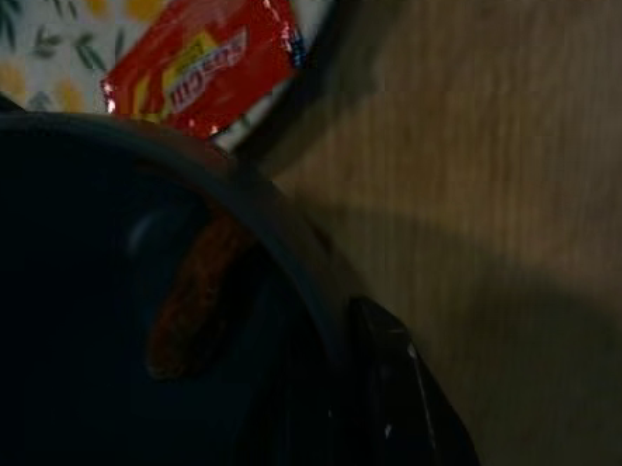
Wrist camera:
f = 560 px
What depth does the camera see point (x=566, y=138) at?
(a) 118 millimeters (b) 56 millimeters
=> a
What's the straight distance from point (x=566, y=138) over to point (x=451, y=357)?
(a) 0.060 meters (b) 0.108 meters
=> a
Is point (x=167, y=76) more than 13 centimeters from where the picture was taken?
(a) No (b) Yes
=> b
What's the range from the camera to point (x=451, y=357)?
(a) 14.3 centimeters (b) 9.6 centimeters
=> a
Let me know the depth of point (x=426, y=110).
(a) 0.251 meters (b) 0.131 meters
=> b
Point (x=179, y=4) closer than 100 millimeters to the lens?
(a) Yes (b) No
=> b
